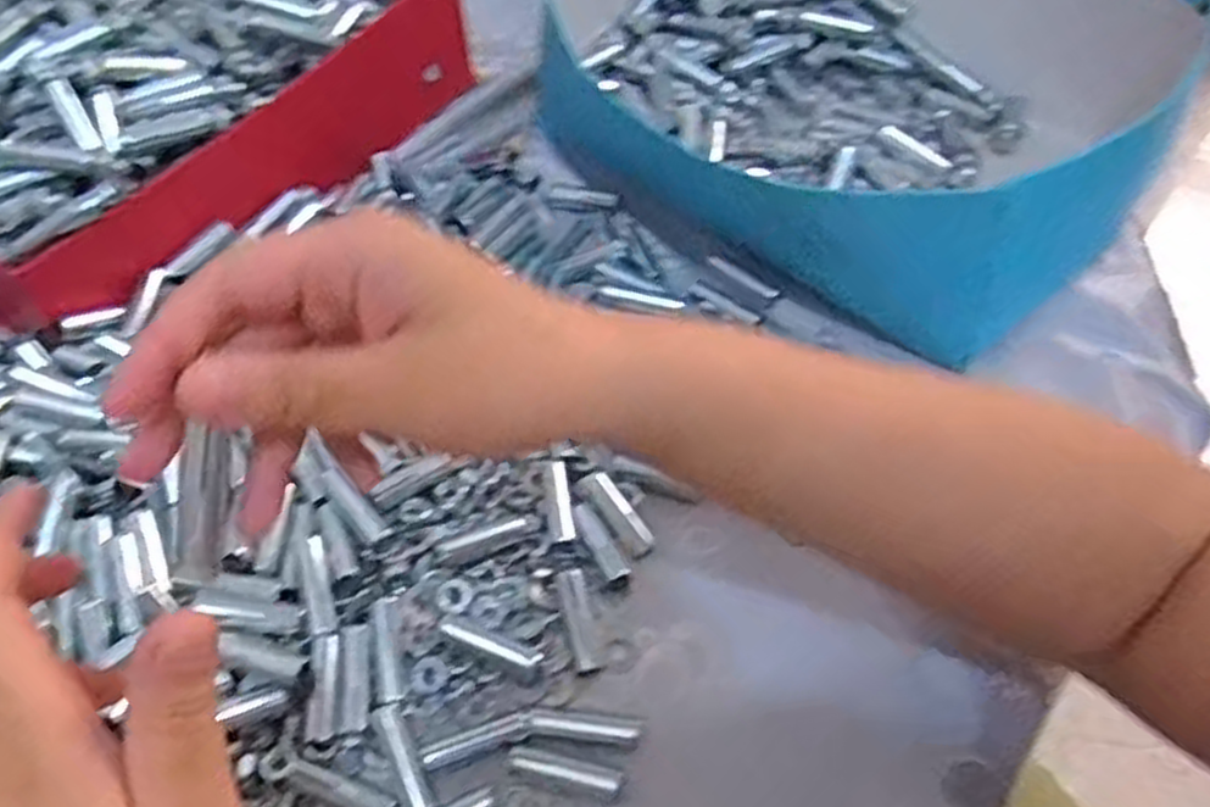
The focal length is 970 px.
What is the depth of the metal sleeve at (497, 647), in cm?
36.3
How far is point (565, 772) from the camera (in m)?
0.34
